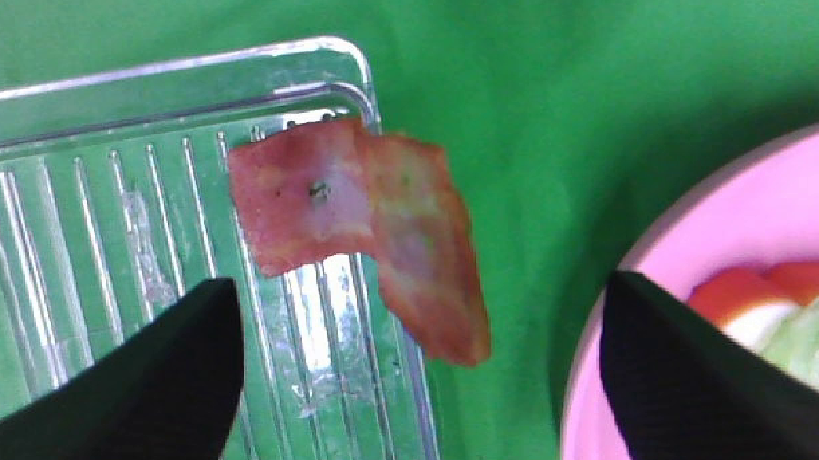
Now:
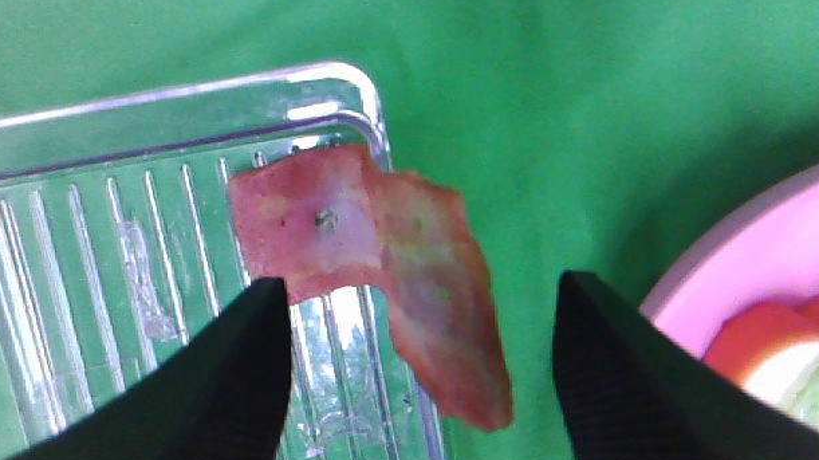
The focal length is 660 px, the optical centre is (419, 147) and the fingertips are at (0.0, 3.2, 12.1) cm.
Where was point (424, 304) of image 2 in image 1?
[410, 255]
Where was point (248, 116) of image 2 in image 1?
[248, 86]
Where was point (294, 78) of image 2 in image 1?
[291, 51]
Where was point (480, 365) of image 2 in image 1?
[461, 305]
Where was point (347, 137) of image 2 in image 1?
[340, 113]
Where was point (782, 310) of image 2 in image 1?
[748, 276]
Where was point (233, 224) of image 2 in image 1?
[232, 195]
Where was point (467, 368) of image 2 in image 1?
[448, 309]
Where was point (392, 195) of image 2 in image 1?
[381, 155]
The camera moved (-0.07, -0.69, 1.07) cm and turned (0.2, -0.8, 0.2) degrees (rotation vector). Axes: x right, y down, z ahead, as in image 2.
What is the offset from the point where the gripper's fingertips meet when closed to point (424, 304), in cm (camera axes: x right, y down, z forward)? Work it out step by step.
Same point in image 1: (410, 255)
Lens distortion: small
Without the rotation = (410, 255) rotated by (-0.2, 0.8, -0.2) degrees = (420, 257)
Disparity in y = 257 - 304 = -47 px
Pixels from centre = 257 - 147 = 110 px
Depth = (focal length · move down - pixels from centre · move ahead) / disparity = (660 · (-0.69) - 110 · 1.07) / (-47) = (-455.4 - 117.7) / (-47) = -573.1 / (-47) = 12.2 cm
Right of the camera = (x - centre x) · depth / focal length = (424 - 419) · 12.2 / 660 = 0.1 cm
Down from the camera = (y - centre y) · depth / focal length = (304 - 147) · 12.2 / 660 = 2.9 cm
Offset = (right, down, depth) - fingertips = (0.1, 2.9, 12.2) - (0.0, 3.2, 12.1) = (0.1, -0.3, 0.1) cm
If I closed now, would that point be between the fingertips? yes
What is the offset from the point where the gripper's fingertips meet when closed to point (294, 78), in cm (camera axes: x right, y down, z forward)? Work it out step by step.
Same point in image 1: (291, 51)
Lens distortion: small
Without the rotation = (291, 51) rotated by (-0.2, 0.8, -0.2) degrees = (300, 54)
Disparity in y = 54 - 78 = -24 px
Pixels from centre = 54 - 147 = -93 px
Depth = (focal length · move down - pixels from centre · move ahead) / disparity = (660 · (-0.69) - (-93) · 1.07) / (-24) = (-455.4 - (-99.51)) / (-24) = -355.89 / (-24) = 14.8 cm
Right of the camera = (x - centre x) · depth / focal length = (294 - 419) · 14.8 / 660 = -2.8 cm
Down from the camera = (y - centre y) · depth / focal length = (78 - 147) · 14.8 / 660 = -1.5 cm
Offset = (right, down, depth) - fingertips = (-2.8, -1.5, 14.8) - (0.0, 3.2, 12.1) = (-2.8, -4.7, 2.7) cm
If I closed now, would that point be between the fingertips? no
